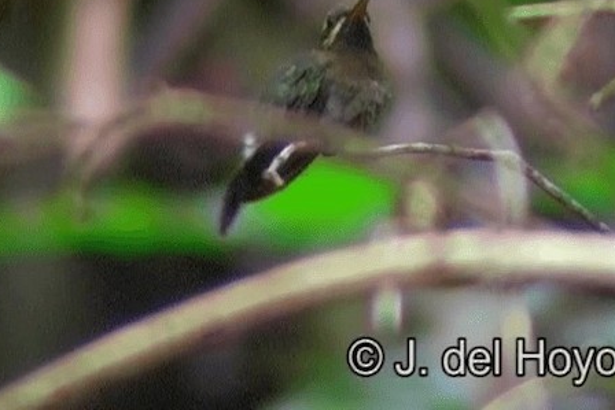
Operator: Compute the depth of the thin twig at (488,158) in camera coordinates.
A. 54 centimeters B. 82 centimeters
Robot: B
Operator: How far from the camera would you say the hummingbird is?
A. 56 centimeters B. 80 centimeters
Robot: B
